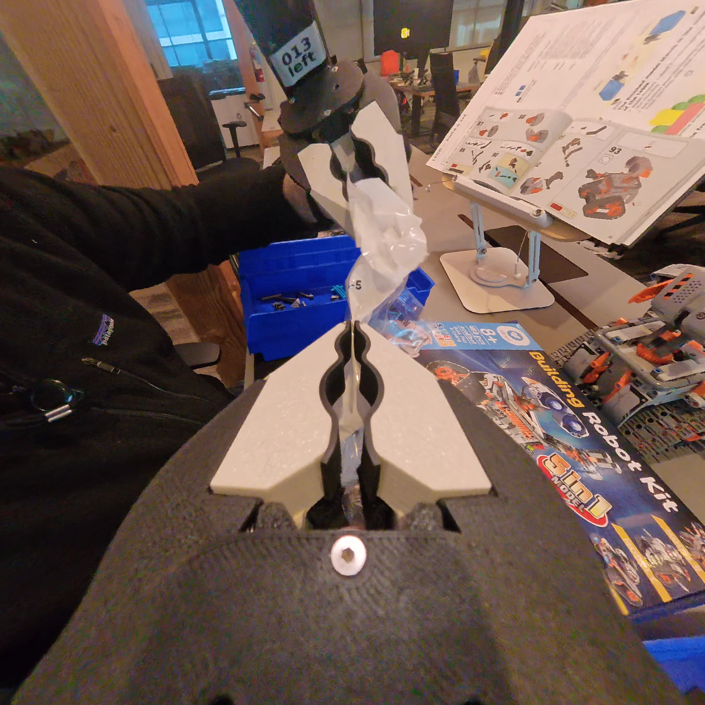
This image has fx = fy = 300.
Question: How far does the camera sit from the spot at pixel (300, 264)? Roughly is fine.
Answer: 58 cm

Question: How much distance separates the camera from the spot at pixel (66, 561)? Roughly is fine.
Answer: 23 cm

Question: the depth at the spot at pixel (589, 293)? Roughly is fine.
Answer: 56 cm

